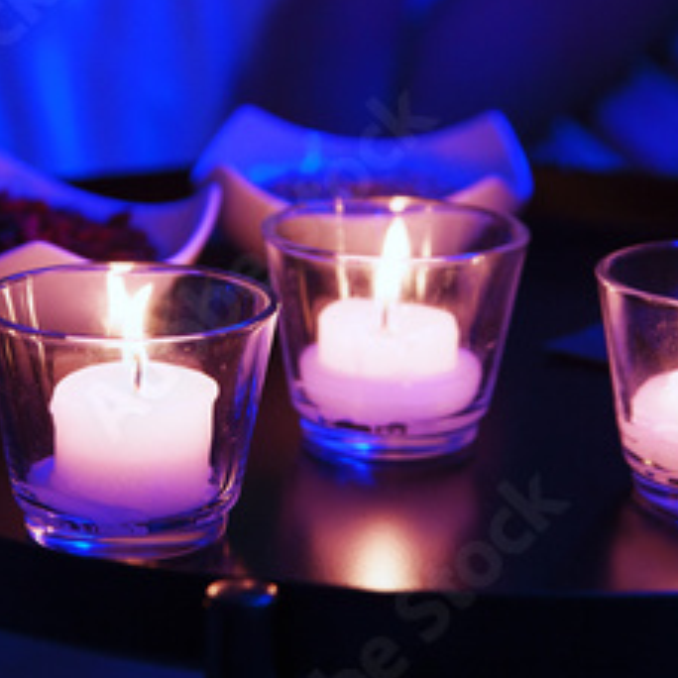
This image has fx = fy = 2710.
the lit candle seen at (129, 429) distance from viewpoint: 63.0 cm
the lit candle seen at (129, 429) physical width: 3.7 cm
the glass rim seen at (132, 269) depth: 69.0 cm
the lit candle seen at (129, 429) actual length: 5.5 cm
